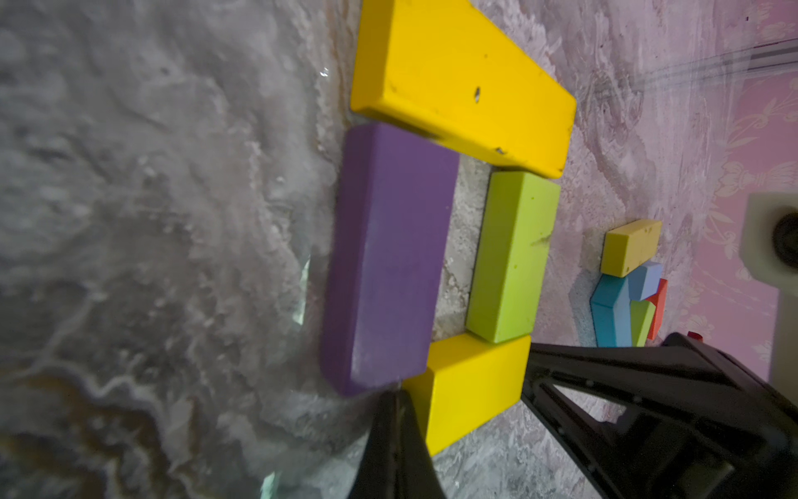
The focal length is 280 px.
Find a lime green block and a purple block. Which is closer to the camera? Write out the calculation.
Lime green block: pixel (522, 196), depth ≈ 9.9 cm
Purple block: pixel (397, 170), depth ≈ 6.5 cm
Depths: 6.5 < 9.9
Closer to the camera: purple block
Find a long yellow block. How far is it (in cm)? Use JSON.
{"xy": [630, 241], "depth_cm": 19.5}
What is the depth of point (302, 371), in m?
0.08
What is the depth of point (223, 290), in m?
0.06
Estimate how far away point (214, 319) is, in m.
0.06
